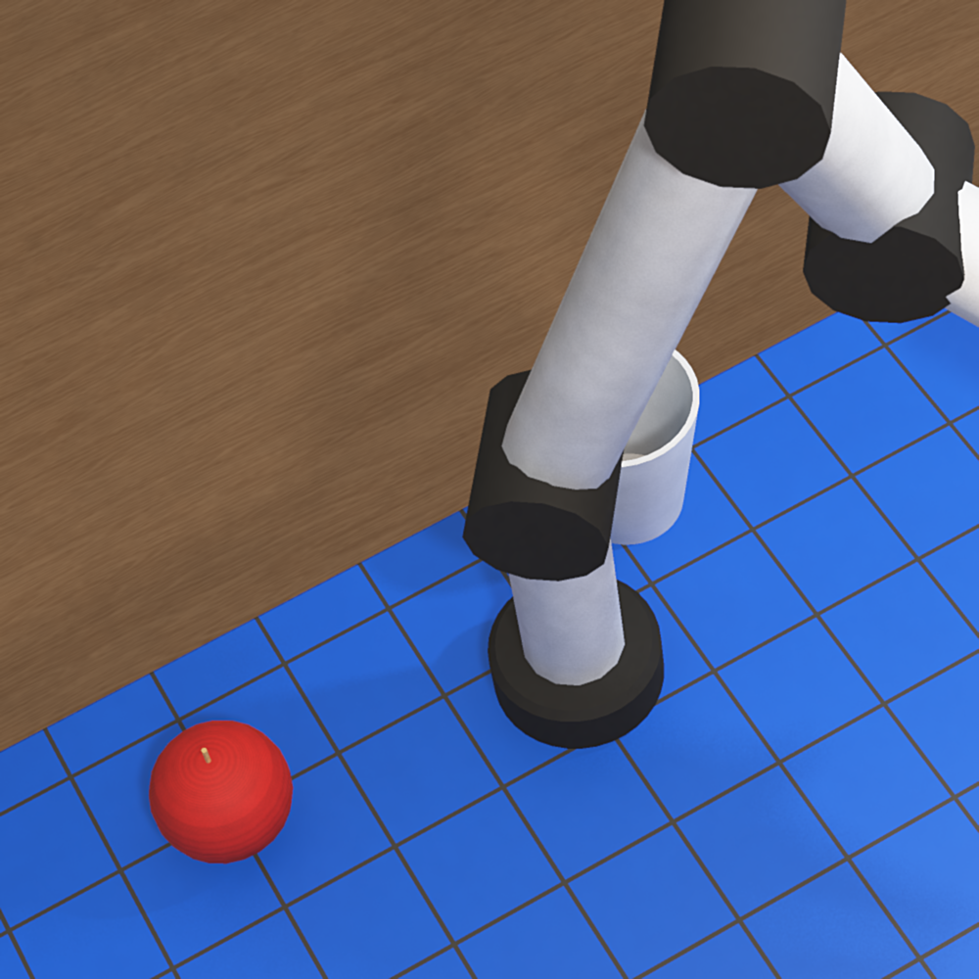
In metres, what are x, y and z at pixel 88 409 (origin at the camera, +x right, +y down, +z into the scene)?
(-0.352, -0.070, 2.427)

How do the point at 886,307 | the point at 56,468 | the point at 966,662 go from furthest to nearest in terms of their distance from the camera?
the point at 56,468, the point at 966,662, the point at 886,307

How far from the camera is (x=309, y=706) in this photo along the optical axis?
1.355 m

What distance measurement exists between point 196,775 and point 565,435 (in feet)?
0.874

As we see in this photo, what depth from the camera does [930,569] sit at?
53.55 inches

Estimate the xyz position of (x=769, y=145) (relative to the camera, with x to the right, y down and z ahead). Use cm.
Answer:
(9.5, -11.7, 94.2)

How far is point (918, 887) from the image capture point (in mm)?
1268

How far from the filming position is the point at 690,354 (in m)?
2.389

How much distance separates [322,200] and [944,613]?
4.215ft

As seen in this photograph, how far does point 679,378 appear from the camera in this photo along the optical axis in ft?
4.413

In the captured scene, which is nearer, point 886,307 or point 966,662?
point 886,307

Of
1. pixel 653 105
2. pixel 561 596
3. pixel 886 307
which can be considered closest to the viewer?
pixel 653 105

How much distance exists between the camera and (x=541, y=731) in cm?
131.6

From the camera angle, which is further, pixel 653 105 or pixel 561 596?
pixel 561 596

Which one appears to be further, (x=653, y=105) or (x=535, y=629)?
(x=535, y=629)

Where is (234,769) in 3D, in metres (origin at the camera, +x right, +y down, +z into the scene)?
(-0.117, 0.129, 1.271)

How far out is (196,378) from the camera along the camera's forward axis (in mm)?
2433

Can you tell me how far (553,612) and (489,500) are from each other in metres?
0.104

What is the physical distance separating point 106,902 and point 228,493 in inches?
42.16

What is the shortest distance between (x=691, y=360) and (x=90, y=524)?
53.5 centimetres

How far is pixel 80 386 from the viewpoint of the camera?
8.012 ft

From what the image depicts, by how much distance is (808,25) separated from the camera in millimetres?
930
